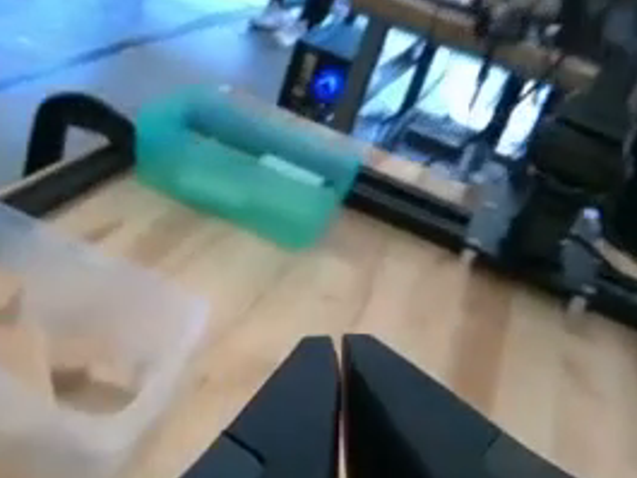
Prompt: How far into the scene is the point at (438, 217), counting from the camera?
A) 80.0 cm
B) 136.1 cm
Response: A) 80.0 cm

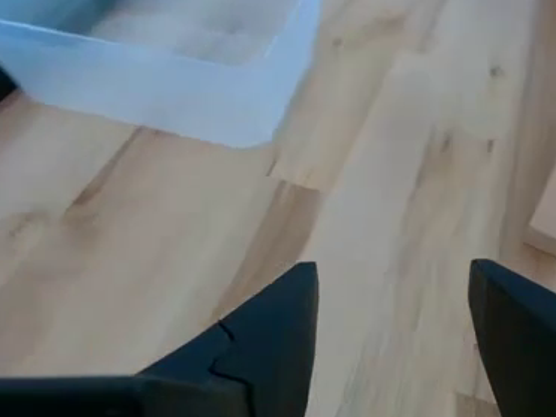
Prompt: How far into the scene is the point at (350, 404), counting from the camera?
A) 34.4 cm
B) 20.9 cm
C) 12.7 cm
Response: B) 20.9 cm

